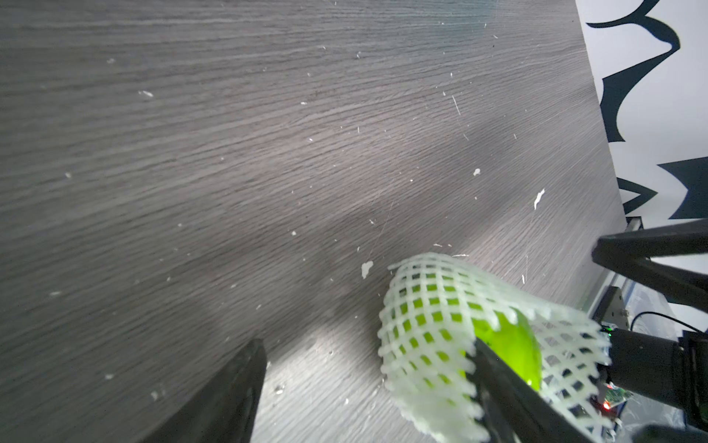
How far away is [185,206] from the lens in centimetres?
10.6

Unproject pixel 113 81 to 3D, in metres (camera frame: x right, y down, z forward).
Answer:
(-0.097, -0.049, 0.098)

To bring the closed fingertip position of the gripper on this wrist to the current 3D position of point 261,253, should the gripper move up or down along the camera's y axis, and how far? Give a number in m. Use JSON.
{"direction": "up", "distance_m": 0.032}

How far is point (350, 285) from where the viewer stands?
14.5 cm

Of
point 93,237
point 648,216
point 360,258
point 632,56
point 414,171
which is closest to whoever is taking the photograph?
point 93,237

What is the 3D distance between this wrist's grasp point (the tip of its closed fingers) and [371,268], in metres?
0.061

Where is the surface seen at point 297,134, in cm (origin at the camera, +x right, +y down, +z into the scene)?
(-3.4, -4.1, 13.6)

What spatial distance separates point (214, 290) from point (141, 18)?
11.2 centimetres

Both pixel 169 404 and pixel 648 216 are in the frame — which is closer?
pixel 169 404

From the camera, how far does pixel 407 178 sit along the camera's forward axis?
6.88 inches

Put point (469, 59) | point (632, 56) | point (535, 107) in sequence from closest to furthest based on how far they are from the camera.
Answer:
point (469, 59) < point (535, 107) < point (632, 56)

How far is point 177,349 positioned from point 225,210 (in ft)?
0.186

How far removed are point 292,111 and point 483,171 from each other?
0.572ft

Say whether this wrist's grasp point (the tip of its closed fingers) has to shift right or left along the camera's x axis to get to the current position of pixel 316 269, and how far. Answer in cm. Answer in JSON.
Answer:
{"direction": "left", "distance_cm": 2.4}

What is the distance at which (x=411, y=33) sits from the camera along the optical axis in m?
0.189

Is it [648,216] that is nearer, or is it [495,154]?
[495,154]

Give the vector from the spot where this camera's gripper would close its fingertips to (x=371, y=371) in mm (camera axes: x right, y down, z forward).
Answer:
(7, 38, 53)

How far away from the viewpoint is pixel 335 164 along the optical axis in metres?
0.146

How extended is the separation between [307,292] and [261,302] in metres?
0.023

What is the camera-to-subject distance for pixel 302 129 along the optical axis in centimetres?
13.7

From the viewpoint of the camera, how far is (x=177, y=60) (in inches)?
4.30

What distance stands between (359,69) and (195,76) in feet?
0.306

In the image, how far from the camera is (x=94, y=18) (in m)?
0.096

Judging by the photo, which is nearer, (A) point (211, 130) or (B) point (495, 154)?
(A) point (211, 130)

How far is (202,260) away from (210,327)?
2.8 centimetres

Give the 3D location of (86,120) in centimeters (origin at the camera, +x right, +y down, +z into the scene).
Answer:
(-10.3, -3.3, 9.3)

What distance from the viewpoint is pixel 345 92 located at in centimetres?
15.4
